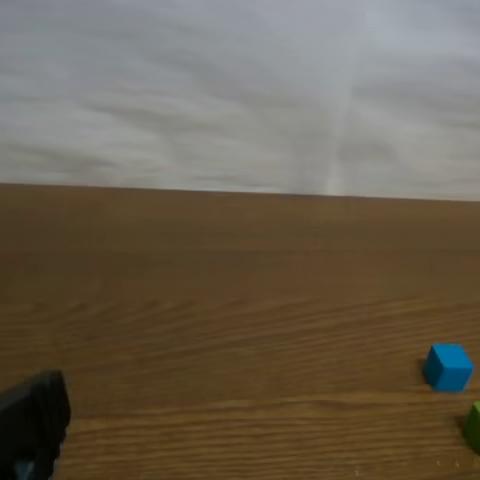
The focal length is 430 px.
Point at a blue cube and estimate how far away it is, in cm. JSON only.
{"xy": [447, 371], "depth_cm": 34.1}
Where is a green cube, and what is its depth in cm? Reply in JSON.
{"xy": [471, 428], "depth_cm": 31.1}
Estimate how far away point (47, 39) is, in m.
0.498
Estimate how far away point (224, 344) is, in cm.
36.5
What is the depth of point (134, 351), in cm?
34.4
